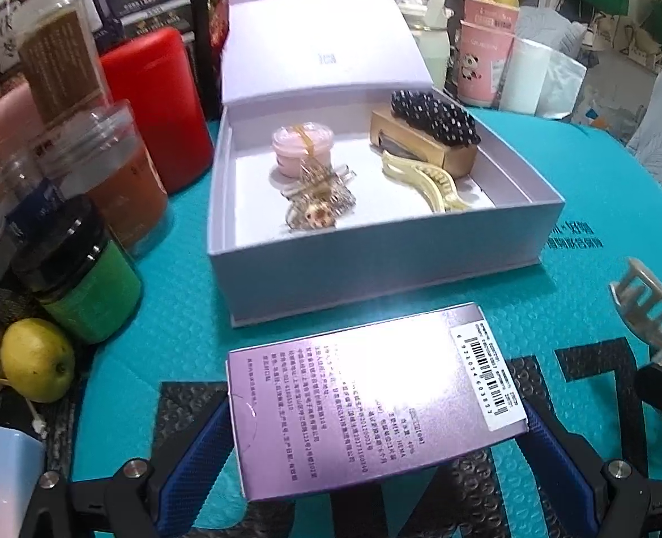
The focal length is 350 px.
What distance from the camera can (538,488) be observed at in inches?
4.90

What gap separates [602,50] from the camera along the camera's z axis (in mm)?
1290

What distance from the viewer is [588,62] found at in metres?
1.400

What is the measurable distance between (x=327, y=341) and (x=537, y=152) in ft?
1.234

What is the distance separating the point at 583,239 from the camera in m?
0.245

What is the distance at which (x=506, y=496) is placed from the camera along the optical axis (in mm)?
125

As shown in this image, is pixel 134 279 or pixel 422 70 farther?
pixel 422 70

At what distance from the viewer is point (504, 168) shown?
0.249 metres

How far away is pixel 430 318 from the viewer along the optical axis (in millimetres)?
112

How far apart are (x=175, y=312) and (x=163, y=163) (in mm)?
150

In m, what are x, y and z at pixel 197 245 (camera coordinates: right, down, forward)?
(-0.103, -0.019, 0.254)

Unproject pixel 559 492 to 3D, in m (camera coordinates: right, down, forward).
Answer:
(0.059, 0.059, 0.063)

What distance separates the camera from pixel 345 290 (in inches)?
7.90

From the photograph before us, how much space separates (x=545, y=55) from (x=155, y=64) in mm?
486

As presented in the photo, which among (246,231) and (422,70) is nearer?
(246,231)

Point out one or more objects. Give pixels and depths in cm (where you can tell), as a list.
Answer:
- green apple (36, 361)
- open lilac box (376, 259): 18.9 cm
- pink jar (300, 143): 27.9 cm
- flat purple carton (376, 401): 9.7 cm
- red canister (155, 101): 24.4 cm
- black beaded clip (435, 118): 26.9 cm

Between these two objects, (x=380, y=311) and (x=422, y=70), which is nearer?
(x=380, y=311)

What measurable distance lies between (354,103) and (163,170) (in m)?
0.199
